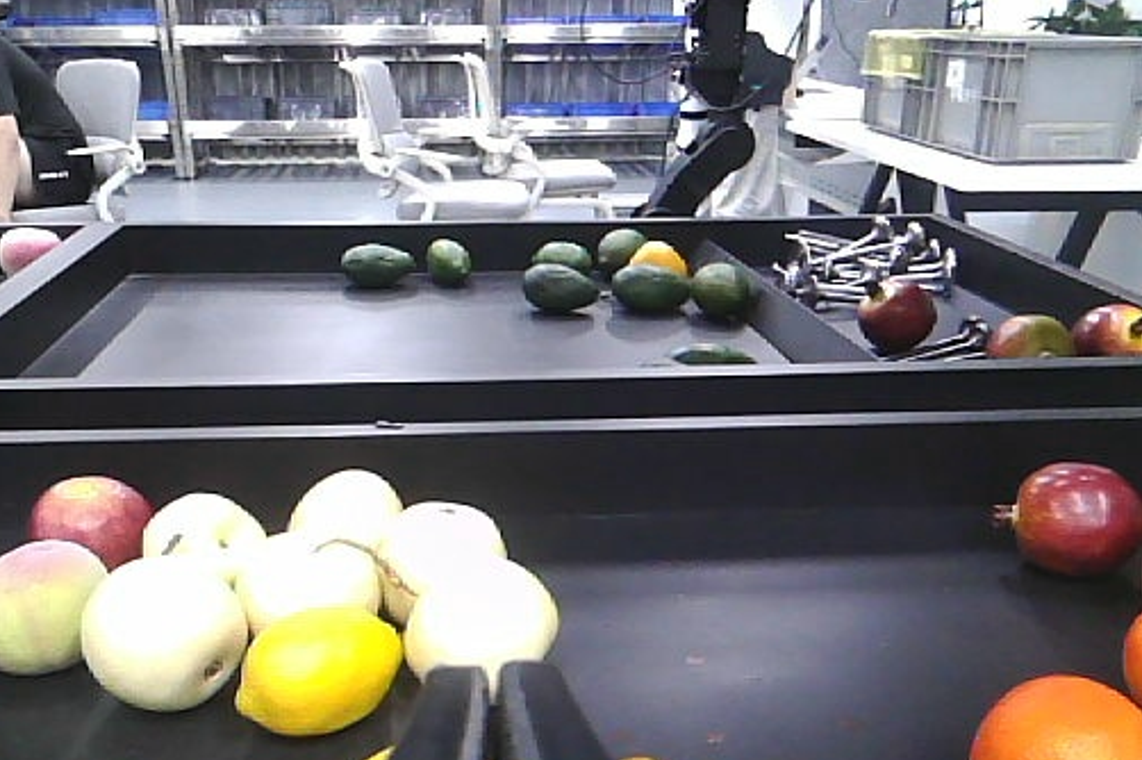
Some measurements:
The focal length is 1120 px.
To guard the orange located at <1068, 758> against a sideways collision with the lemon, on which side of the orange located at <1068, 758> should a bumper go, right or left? left
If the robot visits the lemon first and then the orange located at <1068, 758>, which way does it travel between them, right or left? right
